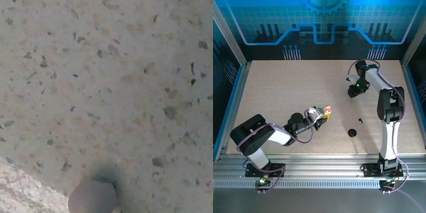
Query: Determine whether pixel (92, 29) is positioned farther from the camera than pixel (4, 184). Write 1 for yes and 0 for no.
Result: 0
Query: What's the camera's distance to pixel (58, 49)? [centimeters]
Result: 12.9 cm
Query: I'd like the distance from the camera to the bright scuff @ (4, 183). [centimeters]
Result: 14.6 cm
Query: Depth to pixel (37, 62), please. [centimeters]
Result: 13.2 cm
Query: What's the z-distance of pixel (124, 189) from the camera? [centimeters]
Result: 13.6 cm
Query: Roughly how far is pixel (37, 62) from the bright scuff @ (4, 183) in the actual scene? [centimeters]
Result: 4.7 cm
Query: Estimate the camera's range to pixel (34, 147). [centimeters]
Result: 14.0 cm
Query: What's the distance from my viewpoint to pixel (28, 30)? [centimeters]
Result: 13.0 cm
